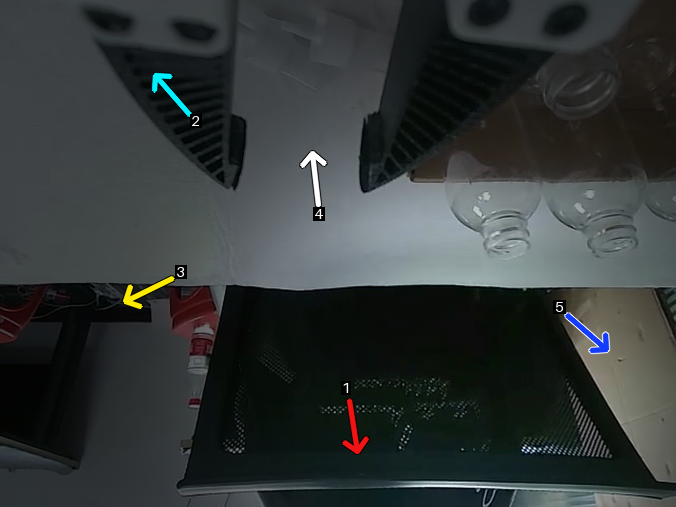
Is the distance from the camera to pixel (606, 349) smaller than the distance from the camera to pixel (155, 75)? no
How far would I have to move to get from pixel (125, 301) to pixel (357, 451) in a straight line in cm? 192.1 cm
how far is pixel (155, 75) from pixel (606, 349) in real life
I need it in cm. 149.8 cm
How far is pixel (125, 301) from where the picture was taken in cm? 217.4 cm
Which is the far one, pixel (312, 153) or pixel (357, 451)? pixel (357, 451)
